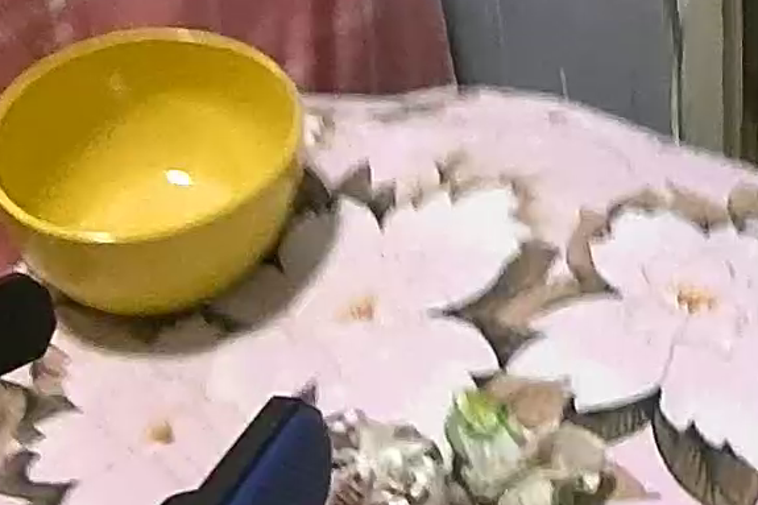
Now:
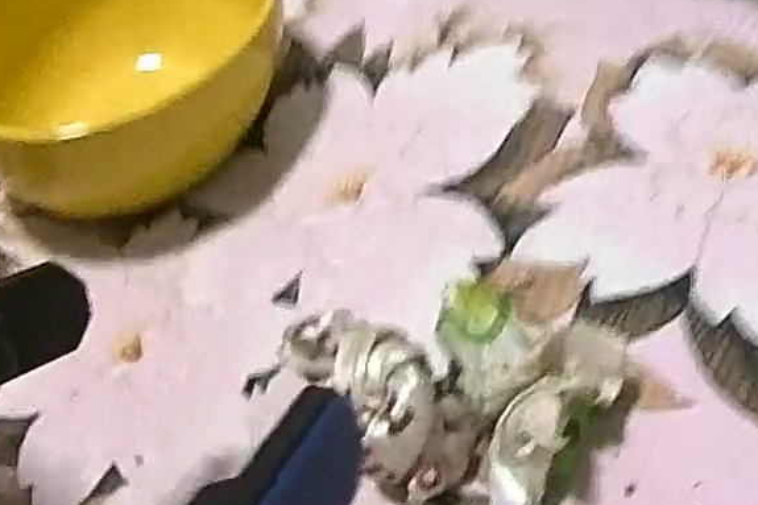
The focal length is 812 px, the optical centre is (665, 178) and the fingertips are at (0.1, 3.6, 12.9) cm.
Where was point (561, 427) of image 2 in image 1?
out of view
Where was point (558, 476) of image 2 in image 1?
out of view
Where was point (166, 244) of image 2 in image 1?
[192, 345]
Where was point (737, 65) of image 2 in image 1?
[700, 215]
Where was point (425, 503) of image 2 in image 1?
out of view
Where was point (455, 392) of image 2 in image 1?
[459, 480]
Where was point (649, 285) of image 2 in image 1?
[622, 399]
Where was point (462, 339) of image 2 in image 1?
[467, 436]
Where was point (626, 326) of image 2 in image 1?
[603, 432]
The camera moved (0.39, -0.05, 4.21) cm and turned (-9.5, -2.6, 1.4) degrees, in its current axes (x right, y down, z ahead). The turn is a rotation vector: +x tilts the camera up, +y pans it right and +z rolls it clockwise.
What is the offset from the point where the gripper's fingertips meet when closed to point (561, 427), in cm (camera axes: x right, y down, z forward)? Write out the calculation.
In image 1: out of view, so can't triangulate
Depth ≈ 16.0 cm
Right of the camera ≈ -2.1 cm
Down from the camera ≈ 5.1 cm
From the fingertips = (right, down, depth) - fingertips = (-2.1, 5.1, 16.0) - (0.1, 3.6, 12.9) = (-2.2, 1.5, 3.1) cm
If I closed now, would that point be between the fingertips? no
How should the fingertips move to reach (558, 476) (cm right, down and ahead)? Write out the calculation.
In image 1: out of view, so can't triangulate
Depth ≈ 17.8 cm
Right of the camera ≈ -2.5 cm
Down from the camera ≈ 6.9 cm
From the fingertips = (right, down, depth) - fingertips = (-2.5, 6.9, 17.8) - (0.1, 3.6, 12.9) = (-2.6, 3.3, 4.9) cm
If I closed now, would that point be between the fingertips? no
